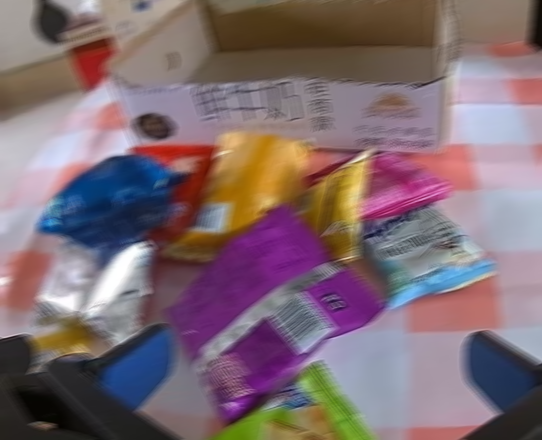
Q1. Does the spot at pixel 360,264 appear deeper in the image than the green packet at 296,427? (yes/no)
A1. yes

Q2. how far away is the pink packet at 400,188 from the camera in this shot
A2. ~11.0 inches

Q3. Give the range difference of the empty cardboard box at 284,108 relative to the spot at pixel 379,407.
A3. ~4.6 inches

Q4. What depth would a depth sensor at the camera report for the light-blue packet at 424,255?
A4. ~9.8 inches

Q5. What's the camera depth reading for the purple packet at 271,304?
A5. ~9.0 inches

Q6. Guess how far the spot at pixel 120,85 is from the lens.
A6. ~14.5 inches

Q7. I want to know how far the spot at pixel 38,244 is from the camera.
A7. ~14.3 inches

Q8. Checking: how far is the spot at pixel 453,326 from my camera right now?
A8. ~9.4 inches

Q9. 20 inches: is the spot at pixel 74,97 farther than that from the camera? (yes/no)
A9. yes

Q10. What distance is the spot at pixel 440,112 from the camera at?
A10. ~11.8 inches

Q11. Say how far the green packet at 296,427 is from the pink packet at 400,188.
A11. ~6.2 inches

